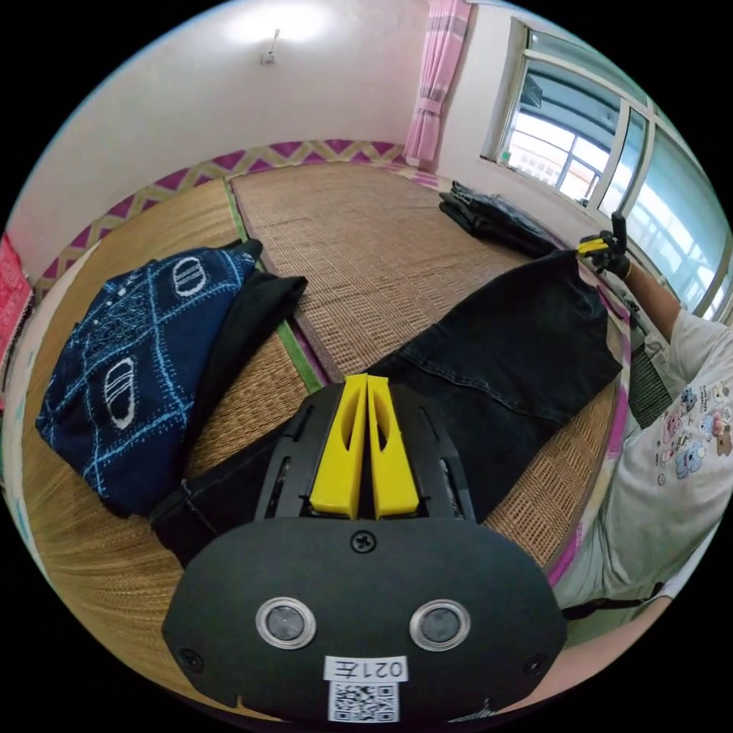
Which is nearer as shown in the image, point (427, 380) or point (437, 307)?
point (427, 380)

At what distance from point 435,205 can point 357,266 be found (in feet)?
2.045

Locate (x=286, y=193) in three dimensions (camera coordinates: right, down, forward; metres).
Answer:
(-0.318, -0.682, 0.673)

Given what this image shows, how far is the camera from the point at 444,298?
36.5 cm

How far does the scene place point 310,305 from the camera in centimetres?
31.4

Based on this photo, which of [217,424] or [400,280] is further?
[400,280]

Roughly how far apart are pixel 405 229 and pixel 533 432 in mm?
548

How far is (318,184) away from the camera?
0.763 metres

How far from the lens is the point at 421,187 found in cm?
90.9

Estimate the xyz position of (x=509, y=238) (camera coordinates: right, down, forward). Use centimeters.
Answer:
(44.4, -40.7, 53.0)

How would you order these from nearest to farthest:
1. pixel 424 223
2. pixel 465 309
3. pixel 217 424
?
pixel 217 424
pixel 465 309
pixel 424 223

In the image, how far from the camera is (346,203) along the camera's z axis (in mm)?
610

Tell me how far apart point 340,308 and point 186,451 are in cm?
26.9

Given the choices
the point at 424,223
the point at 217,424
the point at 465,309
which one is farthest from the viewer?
the point at 424,223

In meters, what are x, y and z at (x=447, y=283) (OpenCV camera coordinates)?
(0.156, -0.163, 0.393)

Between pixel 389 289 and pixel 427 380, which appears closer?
pixel 427 380

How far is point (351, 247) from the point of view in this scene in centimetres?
42.9

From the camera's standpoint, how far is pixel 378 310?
0.325 m

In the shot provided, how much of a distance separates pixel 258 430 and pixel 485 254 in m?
0.653

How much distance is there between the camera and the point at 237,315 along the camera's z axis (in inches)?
9.56

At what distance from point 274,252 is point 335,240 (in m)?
0.136

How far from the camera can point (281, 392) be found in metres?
0.228

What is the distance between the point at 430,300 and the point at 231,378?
0.320 metres
